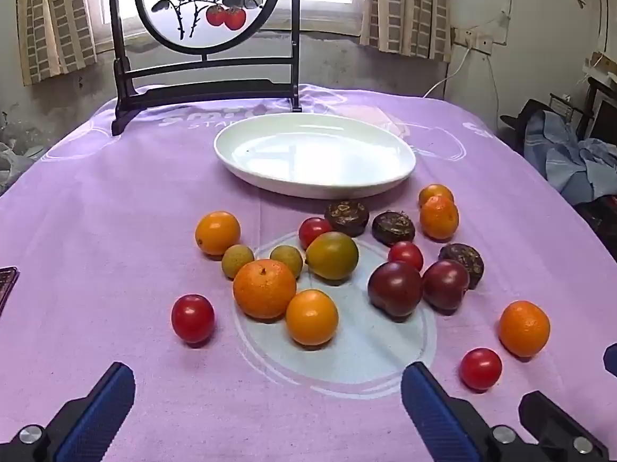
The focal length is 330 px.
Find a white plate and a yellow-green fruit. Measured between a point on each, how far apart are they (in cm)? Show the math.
White plate: at (297, 155), depth ≈ 41.5 cm
Yellow-green fruit: at (288, 255), depth ≈ 25.3 cm
Difference in the image plane ≈ 14.7 cm
Depth difference = 41.5 - 25.3 = 16.2 cm
Distance = sqrt(difference in the image plane^2 + depth difference^2) = sqrt(14.7^2 + 16.2^2) = 21.9 cm
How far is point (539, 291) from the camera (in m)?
0.240
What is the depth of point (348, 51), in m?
0.981
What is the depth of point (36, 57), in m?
0.749
